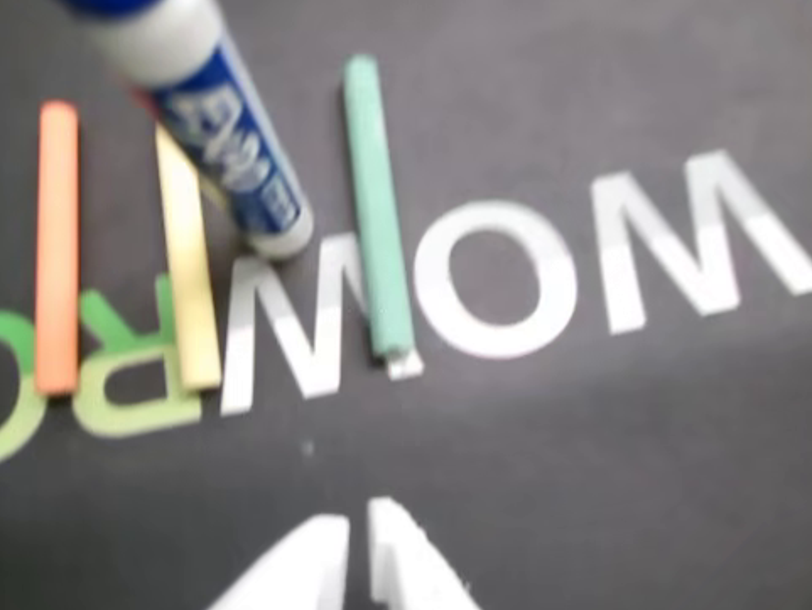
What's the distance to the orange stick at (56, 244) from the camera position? 15.2cm.
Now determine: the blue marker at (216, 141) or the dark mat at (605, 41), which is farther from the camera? The dark mat.
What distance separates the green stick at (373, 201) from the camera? 14.5cm.
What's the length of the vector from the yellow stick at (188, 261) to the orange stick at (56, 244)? 3.6cm.
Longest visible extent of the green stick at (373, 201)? 8.5cm.
